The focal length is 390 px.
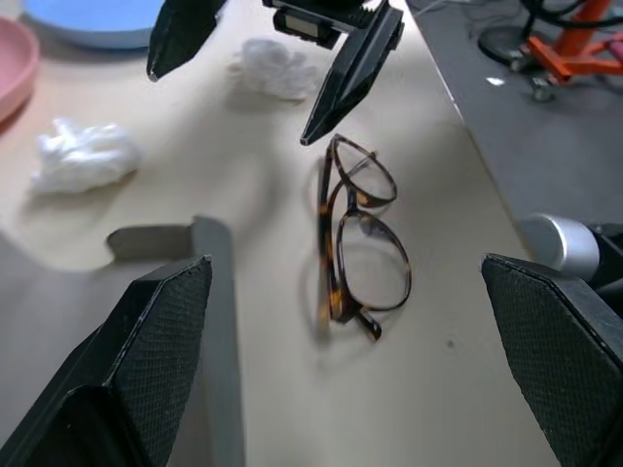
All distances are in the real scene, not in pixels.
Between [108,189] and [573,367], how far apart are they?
0.835ft

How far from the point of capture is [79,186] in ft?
0.735

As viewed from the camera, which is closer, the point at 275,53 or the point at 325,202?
the point at 325,202

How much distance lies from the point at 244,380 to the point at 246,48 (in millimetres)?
250

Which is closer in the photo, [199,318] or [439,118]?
[199,318]

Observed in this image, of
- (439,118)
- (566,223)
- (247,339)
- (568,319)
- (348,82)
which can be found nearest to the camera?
(568,319)

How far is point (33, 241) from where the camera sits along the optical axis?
8.53 inches

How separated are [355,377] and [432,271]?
0.073 metres

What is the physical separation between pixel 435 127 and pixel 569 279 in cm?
23.4

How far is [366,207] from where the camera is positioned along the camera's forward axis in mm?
237

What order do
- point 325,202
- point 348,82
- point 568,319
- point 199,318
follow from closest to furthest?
point 568,319
point 199,318
point 348,82
point 325,202

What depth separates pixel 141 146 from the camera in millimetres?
268

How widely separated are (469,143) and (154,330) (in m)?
0.265

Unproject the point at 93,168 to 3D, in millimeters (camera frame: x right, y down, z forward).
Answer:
(-130, -37, 222)

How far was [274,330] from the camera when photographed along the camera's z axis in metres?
0.187

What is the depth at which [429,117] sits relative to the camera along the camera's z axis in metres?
0.296

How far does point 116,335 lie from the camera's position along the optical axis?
0.063m

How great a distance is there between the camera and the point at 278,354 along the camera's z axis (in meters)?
0.179

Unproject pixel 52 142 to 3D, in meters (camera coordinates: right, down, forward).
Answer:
(-0.148, -0.051, 0.212)

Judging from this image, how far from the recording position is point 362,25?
18.1cm

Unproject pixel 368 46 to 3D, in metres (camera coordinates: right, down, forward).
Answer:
(0.023, -0.081, 0.166)

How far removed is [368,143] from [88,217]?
188 millimetres

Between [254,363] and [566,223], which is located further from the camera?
[566,223]
